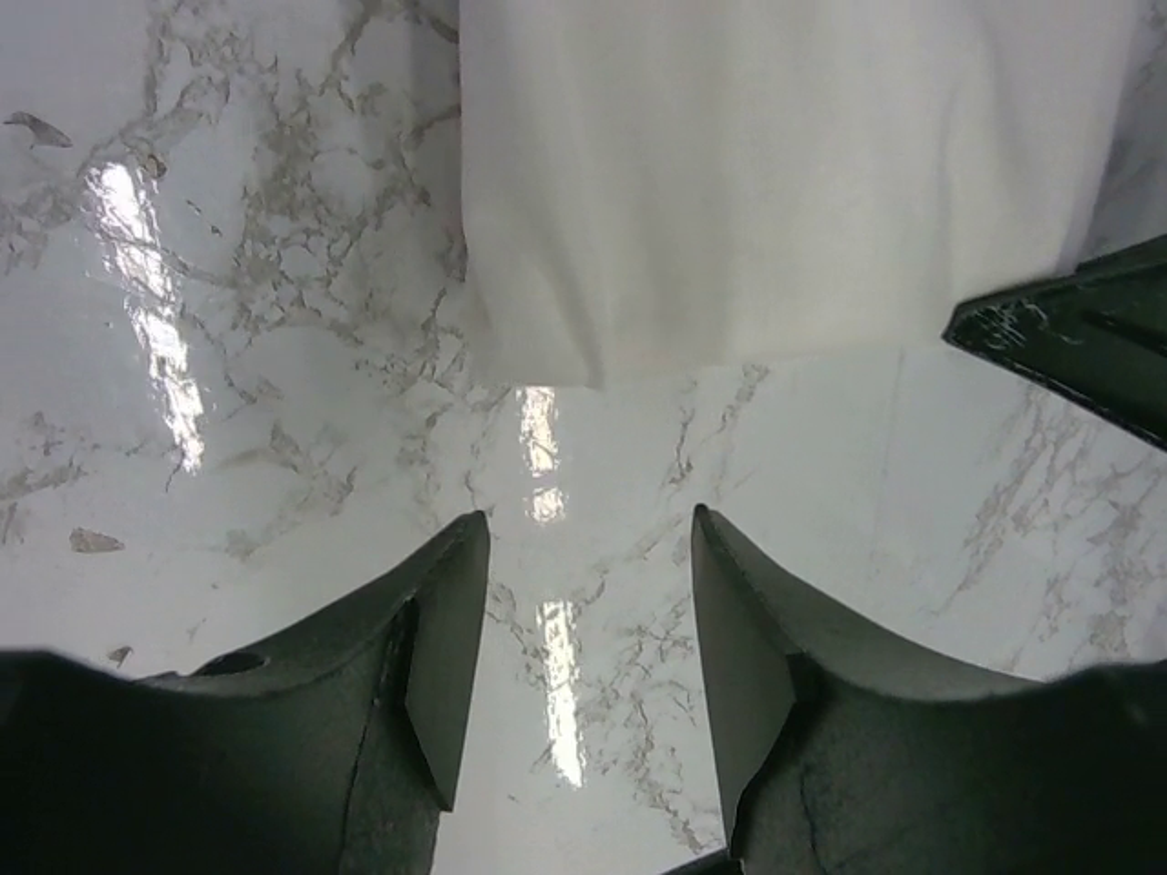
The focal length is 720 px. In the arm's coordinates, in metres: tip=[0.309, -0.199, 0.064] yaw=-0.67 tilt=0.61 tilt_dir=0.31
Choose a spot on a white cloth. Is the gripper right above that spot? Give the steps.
White cloth: pixel (706, 183)
Where the gripper would land: (515, 438)
Error right in the image ~ 0.041 m
Error up in the image ~ 0.066 m
Image right, in the arm's axes = (cos(yaw), sin(yaw)) = (cos(-0.67), sin(-0.67)) = (0.784, -0.621)
Image up, in the arm's axes = (-sin(yaw), cos(yaw)) = (0.621, 0.784)
Move = error right * image right + error up * image up = 0.041 * (0.784, -0.621) + 0.066 * (0.621, 0.784) = (0.073, 0.026) m
Target = tip + move = (0.309, -0.199) + (0.073, 0.026) = (0.382, -0.173) m
Length of the move = sqrt(0.073**2 + 0.026**2) = 0.077 m
Lined up (within 0.02 m)? 0.077 >= 0.02, so no
